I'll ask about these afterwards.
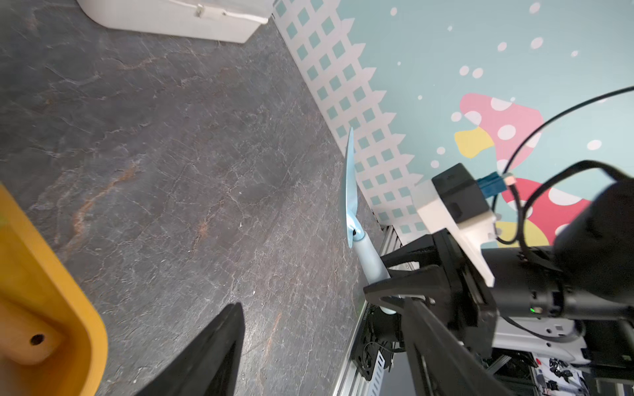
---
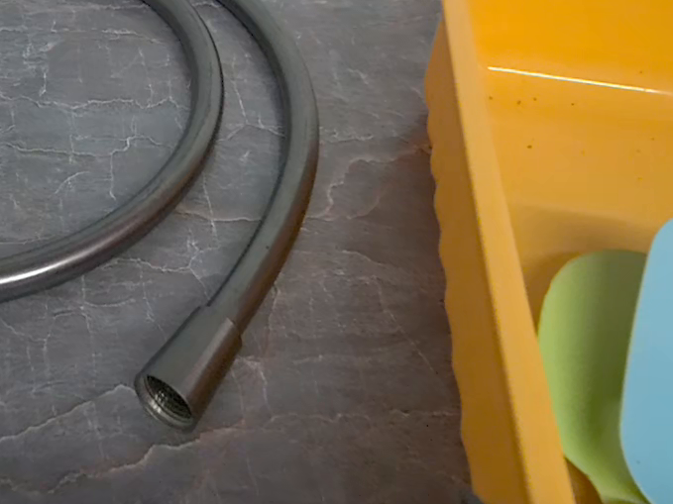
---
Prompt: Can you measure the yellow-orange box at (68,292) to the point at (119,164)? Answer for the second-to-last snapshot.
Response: Roughly 14.6 cm

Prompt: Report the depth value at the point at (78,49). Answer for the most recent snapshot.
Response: Roughly 31.5 cm

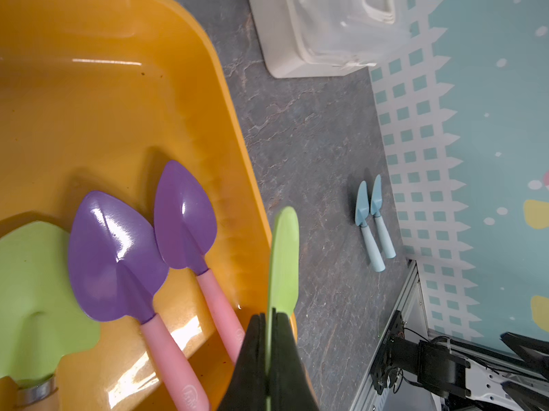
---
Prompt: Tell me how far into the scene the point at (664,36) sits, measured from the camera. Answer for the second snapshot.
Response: Roughly 35.5 cm

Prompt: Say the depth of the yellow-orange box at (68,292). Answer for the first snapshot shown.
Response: Roughly 14.9 cm

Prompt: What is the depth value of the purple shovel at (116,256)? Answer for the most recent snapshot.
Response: Roughly 19.5 cm

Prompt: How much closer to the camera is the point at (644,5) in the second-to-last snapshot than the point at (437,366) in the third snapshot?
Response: 15.7 cm

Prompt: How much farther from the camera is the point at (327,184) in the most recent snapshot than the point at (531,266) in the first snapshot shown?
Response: 26.0 cm

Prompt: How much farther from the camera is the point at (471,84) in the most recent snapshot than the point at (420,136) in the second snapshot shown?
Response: 22.9 cm

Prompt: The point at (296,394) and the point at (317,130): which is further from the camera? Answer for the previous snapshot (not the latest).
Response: The point at (317,130)

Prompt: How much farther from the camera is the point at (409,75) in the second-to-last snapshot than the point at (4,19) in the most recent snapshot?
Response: 22.7 cm

